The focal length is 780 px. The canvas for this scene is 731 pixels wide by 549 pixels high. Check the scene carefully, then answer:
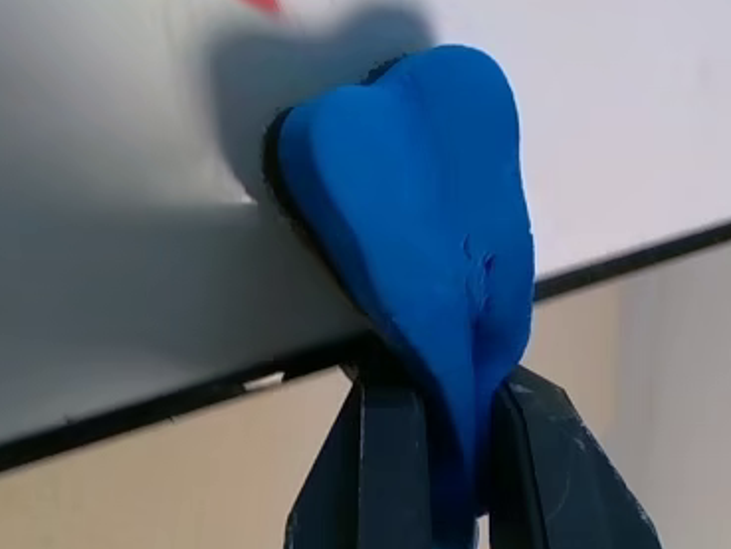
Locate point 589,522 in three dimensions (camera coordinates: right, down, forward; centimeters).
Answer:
(2.5, 2.7, 8.4)

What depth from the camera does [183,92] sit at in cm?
10.8

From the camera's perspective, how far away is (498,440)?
106 mm

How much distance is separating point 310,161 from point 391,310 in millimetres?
21

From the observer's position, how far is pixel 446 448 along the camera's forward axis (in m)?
0.109

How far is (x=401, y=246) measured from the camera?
10.0cm

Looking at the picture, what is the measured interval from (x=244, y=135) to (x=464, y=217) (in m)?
0.034

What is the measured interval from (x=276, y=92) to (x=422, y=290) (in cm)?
3.6

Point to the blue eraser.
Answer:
(430, 213)

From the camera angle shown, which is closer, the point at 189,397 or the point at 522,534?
the point at 522,534

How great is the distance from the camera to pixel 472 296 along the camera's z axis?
106 mm

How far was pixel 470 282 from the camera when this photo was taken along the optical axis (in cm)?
10.5

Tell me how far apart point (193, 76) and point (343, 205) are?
1.17 inches

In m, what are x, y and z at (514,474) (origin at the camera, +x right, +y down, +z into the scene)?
(0.018, 0.025, 0.095)

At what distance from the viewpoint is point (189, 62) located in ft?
0.350

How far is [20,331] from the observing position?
107 mm

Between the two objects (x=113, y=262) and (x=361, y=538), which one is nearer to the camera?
(x=361, y=538)
